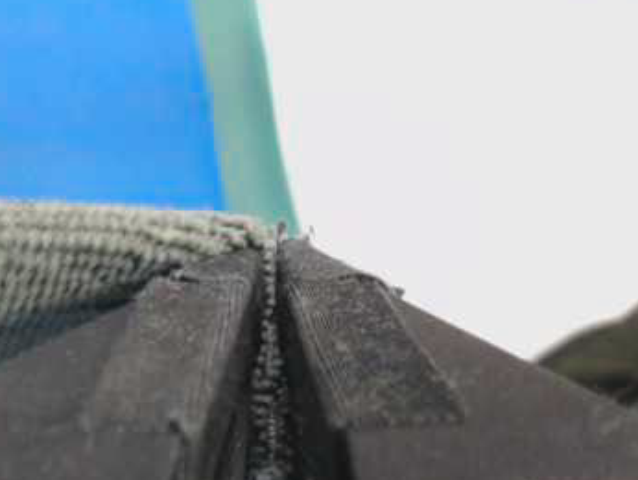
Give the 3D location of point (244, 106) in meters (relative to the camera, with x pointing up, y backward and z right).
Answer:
(0.061, -0.531, -0.034)

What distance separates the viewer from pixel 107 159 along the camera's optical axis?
483 millimetres

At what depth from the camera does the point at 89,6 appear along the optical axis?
1.711 feet

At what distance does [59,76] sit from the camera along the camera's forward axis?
19.47 inches

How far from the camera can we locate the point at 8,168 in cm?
45.7

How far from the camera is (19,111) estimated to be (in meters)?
0.474

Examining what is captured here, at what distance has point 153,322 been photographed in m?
0.111

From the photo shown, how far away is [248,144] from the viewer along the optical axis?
0.520 metres

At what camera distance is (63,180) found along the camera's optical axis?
468 millimetres

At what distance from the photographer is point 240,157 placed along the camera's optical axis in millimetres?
514

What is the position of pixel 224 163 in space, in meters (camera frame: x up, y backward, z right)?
(0.033, -0.509, -0.041)
